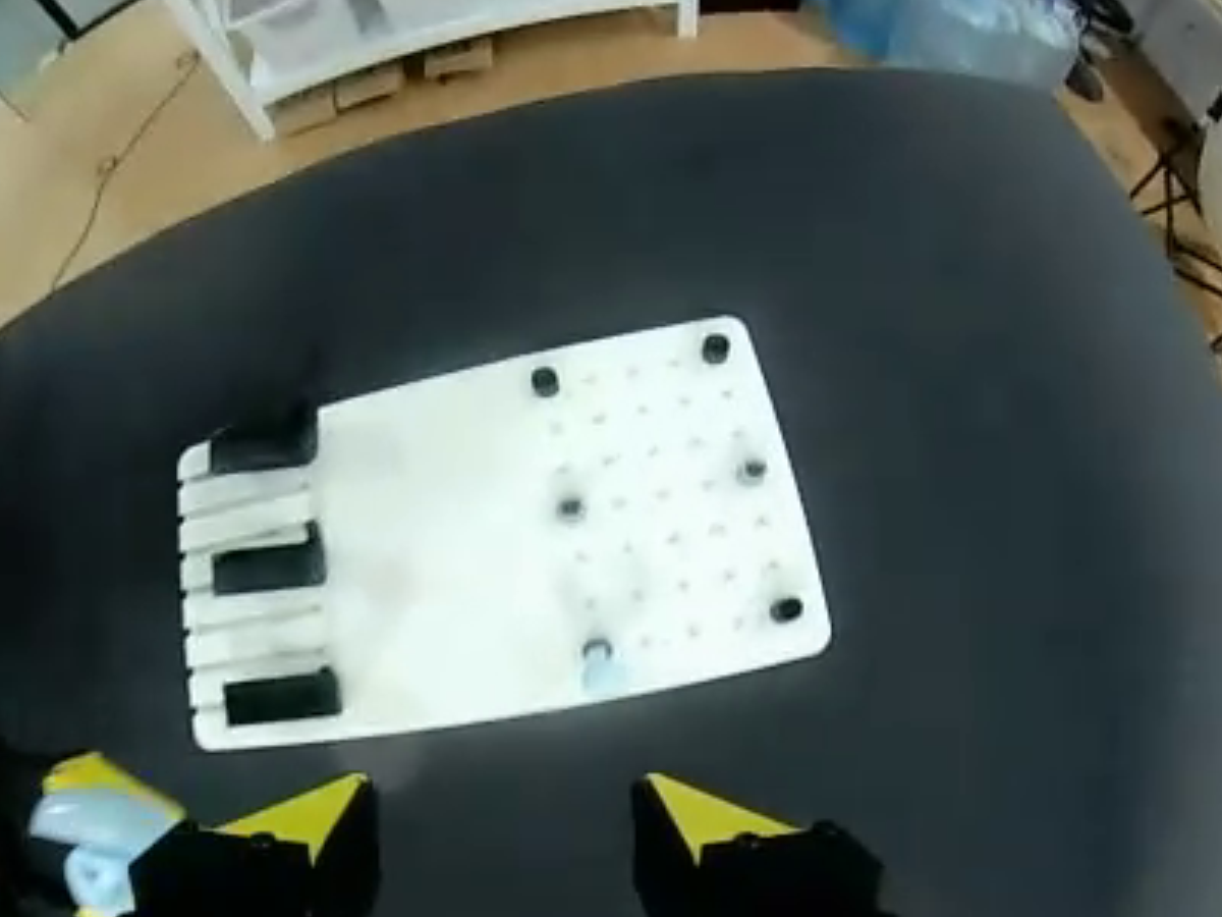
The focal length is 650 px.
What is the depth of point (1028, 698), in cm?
23.4
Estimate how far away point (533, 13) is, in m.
1.135
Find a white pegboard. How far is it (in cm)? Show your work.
Position in the image: (600, 542)
Endpoints: (450, 377), (520, 712)
Apparent size = sqrt((520 - 450)**2 + (712 - 377)**2) = 342 px
Physical size ~ 15.5 cm
Depth = focal length * physical size / apparent size = 650 * 15.5 / 342 = 29.5 cm
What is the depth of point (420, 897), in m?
0.260
